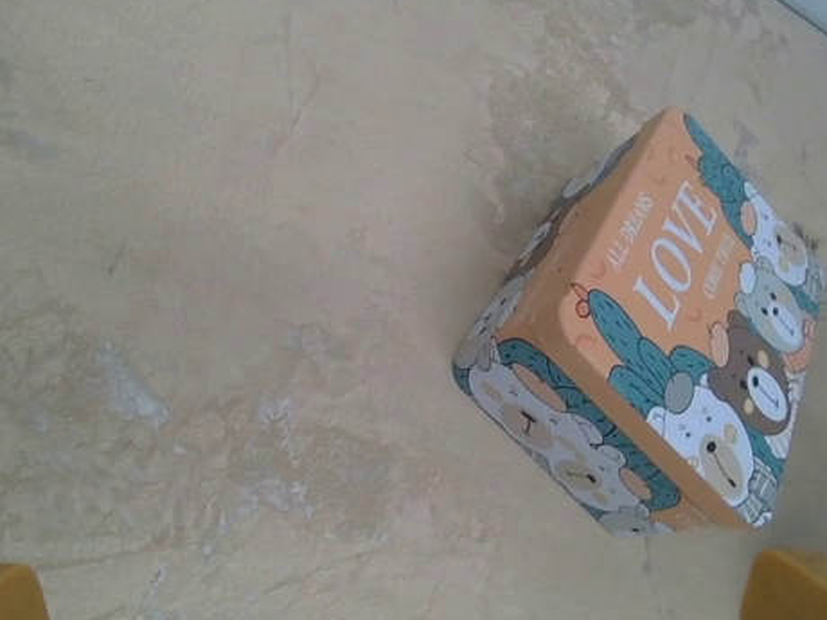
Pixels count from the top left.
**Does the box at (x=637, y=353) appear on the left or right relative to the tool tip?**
right

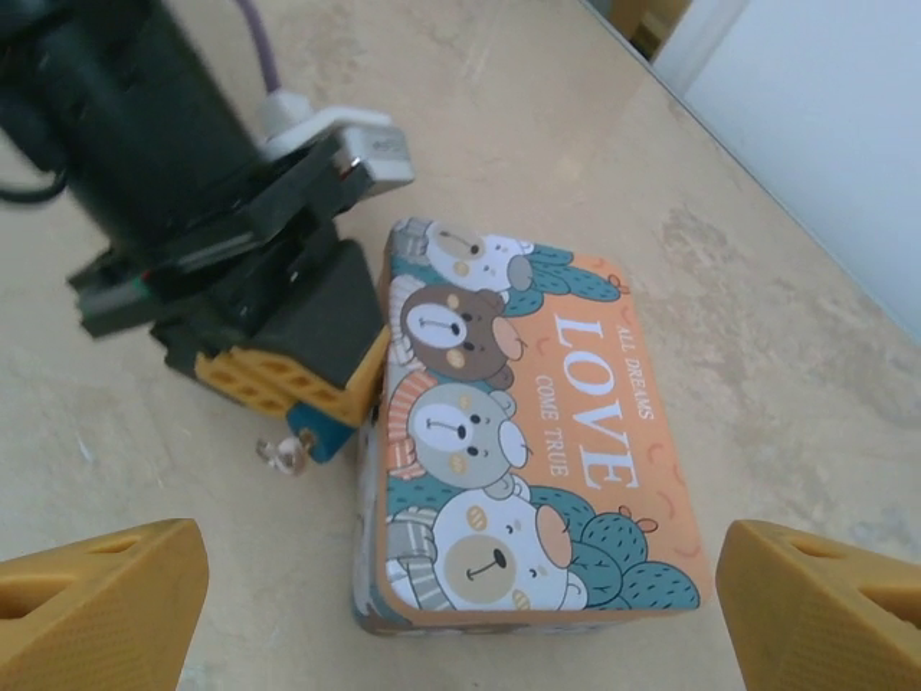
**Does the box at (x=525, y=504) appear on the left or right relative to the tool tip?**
right

